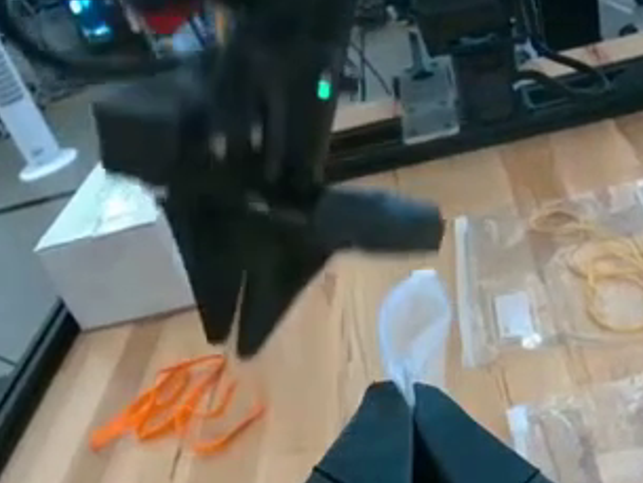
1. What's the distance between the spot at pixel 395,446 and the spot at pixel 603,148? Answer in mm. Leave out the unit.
527
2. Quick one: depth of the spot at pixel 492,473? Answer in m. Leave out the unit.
0.071
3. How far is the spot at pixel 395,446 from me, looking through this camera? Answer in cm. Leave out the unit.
8.0
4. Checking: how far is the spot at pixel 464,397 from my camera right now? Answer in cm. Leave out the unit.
37.2
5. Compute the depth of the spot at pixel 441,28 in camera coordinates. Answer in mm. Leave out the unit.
555
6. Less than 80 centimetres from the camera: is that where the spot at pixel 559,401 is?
Yep
